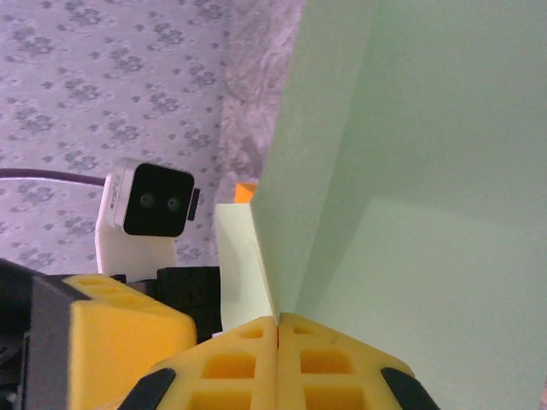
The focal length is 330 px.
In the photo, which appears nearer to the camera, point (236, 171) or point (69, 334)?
point (69, 334)

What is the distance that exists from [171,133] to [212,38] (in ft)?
0.612

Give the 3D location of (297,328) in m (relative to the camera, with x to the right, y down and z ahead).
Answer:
(0.005, 0.030, 0.082)

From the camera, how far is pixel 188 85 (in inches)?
23.51

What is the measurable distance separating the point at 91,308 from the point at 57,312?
0.016 meters

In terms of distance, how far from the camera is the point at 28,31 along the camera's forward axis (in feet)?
1.601

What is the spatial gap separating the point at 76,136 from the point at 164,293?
1.538ft

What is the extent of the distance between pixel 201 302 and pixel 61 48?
513mm

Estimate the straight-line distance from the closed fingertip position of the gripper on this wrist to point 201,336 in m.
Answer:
0.128

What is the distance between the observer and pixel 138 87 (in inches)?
22.25

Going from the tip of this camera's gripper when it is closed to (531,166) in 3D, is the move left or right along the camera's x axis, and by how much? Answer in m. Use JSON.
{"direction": "right", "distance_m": 0.121}

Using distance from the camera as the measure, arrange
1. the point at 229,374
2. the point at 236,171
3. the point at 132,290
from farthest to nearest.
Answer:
1. the point at 236,171
2. the point at 132,290
3. the point at 229,374

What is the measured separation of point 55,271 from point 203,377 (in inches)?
25.08

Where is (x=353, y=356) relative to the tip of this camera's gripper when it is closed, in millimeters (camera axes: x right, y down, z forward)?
(15, -5, -26)

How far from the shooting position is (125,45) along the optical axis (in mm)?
542

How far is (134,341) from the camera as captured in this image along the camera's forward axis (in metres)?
0.103

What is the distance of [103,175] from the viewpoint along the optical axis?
573 millimetres

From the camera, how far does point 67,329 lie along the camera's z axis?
0.334 feet

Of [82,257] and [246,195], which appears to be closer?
[246,195]

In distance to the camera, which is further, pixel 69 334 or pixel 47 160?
pixel 47 160

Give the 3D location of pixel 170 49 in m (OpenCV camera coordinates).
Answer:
(-0.180, -0.268, 0.572)

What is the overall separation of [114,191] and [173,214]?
3.5 cm

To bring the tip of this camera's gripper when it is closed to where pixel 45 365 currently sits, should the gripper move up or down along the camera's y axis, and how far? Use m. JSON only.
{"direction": "down", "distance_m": 0.017}

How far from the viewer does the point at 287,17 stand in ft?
1.254

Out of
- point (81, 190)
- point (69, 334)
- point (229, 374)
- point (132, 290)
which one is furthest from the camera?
point (81, 190)

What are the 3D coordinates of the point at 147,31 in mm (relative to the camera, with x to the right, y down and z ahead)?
(-212, -290, 551)

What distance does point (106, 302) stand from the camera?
0.106 meters
